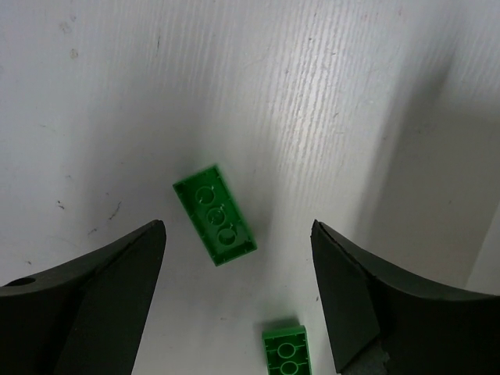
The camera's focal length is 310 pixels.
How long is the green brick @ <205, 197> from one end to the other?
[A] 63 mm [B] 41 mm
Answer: [A] 63 mm
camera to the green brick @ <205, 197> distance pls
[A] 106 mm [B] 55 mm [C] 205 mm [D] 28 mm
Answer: [C] 205 mm
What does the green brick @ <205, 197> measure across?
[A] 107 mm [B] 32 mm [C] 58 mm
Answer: [B] 32 mm
